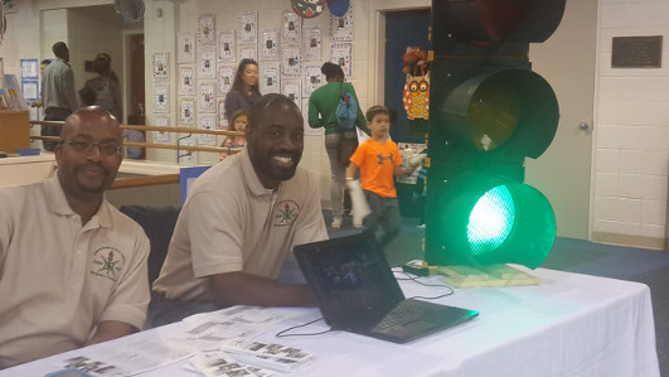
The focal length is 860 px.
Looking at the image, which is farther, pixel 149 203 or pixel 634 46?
pixel 634 46

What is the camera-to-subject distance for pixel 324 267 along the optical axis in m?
2.17

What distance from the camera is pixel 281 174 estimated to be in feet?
8.63

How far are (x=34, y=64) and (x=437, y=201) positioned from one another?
1162 cm

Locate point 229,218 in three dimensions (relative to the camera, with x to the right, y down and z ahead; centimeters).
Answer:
(-31, 9, 254)

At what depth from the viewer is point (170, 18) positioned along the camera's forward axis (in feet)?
35.8

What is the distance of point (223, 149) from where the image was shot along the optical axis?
6.94m

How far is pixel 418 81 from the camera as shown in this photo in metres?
7.82

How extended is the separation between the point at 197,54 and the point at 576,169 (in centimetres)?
507

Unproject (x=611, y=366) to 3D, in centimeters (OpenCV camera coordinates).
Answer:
(78, 50, 250)

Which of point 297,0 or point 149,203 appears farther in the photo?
point 297,0

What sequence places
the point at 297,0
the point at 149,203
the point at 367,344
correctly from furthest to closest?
1. the point at 297,0
2. the point at 149,203
3. the point at 367,344

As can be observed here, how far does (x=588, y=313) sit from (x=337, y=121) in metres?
5.87

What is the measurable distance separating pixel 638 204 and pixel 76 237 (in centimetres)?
612

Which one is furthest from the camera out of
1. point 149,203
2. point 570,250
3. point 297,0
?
point 297,0

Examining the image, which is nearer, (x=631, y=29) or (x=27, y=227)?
(x=27, y=227)

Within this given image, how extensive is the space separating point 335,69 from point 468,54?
5871 mm

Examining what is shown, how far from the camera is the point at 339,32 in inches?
368

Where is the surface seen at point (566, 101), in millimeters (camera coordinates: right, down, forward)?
(2037, -767, 7767)

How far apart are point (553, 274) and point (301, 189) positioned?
0.85 metres

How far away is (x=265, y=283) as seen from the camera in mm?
2360

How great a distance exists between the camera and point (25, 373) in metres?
1.72

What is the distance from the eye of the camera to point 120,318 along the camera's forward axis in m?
2.32
